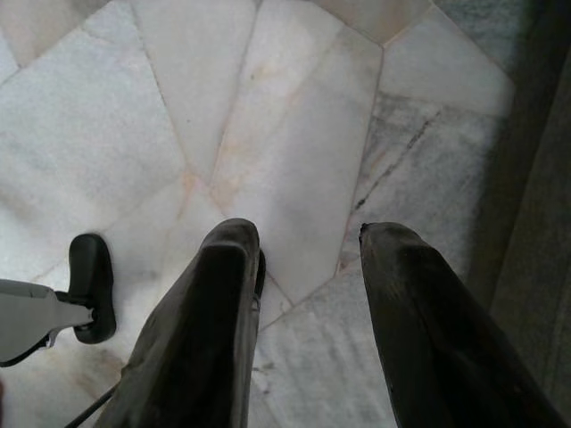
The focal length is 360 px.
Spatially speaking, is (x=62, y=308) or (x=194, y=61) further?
(x=194, y=61)

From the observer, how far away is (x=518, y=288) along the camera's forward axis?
40.5cm

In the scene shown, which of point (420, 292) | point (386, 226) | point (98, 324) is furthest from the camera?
point (98, 324)

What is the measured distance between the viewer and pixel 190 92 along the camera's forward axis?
2.101ft

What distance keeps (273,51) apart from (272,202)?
0.888ft

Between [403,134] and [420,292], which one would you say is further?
[403,134]

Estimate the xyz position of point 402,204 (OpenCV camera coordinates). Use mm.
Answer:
(211, -12, 645)

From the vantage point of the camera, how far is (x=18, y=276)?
0.662 m

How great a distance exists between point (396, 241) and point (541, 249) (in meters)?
0.394

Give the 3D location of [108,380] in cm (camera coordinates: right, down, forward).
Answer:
(-34.2, 32.7, 69.1)

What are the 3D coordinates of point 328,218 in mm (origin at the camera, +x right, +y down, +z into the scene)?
(78, 12, 644)

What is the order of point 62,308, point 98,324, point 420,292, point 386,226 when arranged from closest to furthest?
point 420,292, point 386,226, point 62,308, point 98,324

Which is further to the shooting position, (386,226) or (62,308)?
(62,308)

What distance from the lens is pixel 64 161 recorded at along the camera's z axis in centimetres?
65.1

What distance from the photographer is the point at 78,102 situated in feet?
2.113

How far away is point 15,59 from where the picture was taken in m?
0.642

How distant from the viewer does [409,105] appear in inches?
25.23

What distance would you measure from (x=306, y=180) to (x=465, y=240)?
0.308 metres

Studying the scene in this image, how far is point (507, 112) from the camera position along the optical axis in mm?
644

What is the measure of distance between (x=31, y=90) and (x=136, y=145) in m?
0.213

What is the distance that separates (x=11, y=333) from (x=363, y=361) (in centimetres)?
53.5

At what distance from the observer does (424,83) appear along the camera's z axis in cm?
64.0

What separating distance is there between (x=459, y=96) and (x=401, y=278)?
0.678 m
